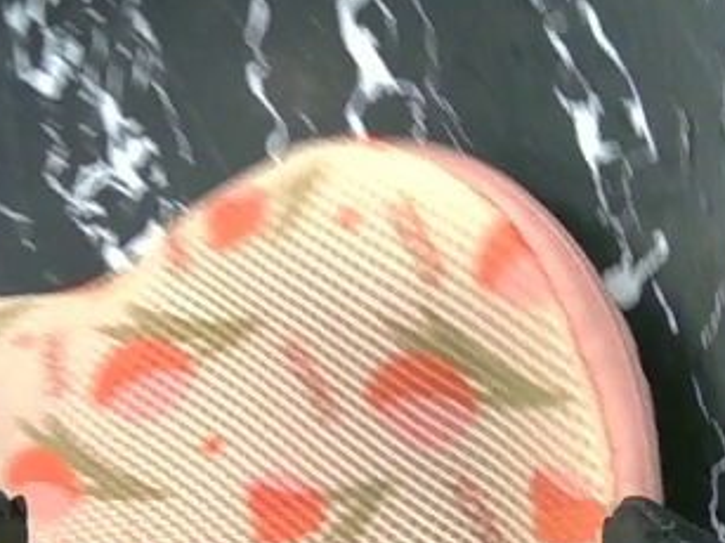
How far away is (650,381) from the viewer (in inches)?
9.79

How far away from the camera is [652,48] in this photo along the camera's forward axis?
0.257m

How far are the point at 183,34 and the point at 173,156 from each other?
40mm

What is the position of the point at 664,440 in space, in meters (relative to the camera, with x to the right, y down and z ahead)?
(0.073, 0.041, 0.245)

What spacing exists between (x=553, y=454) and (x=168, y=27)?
0.672 ft

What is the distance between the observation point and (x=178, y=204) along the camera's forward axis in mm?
338

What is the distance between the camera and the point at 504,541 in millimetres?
225

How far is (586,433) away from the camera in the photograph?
8.23 inches

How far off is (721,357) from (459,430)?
65mm

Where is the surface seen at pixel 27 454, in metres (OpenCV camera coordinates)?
(-0.095, 0.052, 0.286)

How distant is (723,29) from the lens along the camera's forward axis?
0.816ft

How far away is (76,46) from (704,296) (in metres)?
0.236

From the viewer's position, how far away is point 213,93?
33.3 cm

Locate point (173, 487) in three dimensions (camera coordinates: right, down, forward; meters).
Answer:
(-0.050, 0.057, 0.267)

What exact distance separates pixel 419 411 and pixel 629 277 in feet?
0.208

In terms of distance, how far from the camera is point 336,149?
0.826 ft

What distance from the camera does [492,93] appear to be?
0.918 feet

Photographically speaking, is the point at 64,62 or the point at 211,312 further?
the point at 64,62

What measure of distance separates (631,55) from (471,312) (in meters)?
0.082
